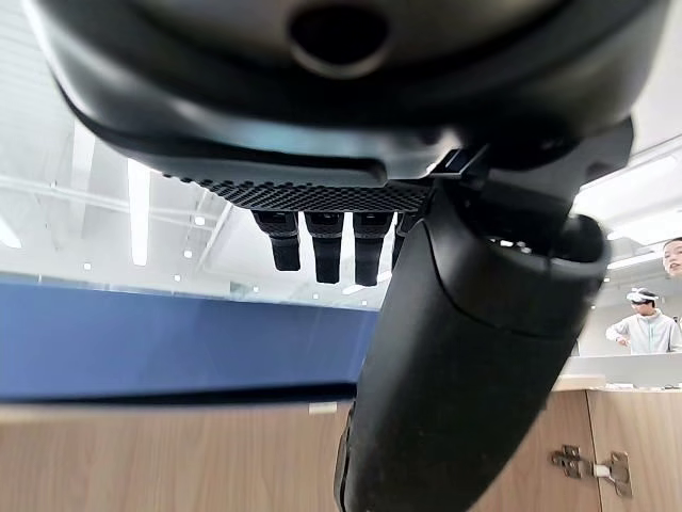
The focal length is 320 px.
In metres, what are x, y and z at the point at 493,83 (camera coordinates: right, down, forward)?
(0.019, -0.025, 0.044)

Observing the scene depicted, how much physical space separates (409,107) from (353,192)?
0.033m

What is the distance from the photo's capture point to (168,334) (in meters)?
0.128

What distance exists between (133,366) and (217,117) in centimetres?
7.3

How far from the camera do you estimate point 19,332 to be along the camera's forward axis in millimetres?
108

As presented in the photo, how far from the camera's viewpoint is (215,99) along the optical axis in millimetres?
47

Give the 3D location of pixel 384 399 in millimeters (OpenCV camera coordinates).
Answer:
(6, 26, 67)

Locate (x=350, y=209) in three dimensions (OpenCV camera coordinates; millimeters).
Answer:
(-2, -17, 92)

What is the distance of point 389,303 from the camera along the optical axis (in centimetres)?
6.7

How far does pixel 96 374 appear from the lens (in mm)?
86

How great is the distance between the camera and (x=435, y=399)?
0.202 ft

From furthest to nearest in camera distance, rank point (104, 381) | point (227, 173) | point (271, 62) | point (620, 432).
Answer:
point (620, 432), point (104, 381), point (227, 173), point (271, 62)

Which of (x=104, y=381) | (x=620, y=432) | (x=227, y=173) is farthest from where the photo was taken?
(x=620, y=432)

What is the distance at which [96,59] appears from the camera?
4.2 cm

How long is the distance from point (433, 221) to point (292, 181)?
0.106 feet

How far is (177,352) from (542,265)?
129mm

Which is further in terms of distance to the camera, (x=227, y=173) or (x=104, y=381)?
(x=104, y=381)

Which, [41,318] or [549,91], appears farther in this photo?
[41,318]

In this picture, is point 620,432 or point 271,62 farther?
point 620,432

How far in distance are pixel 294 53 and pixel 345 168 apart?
22 millimetres

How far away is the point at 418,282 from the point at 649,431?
23.55 inches

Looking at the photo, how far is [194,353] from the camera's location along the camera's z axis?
0.431 ft

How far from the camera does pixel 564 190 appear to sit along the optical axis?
0.179 feet
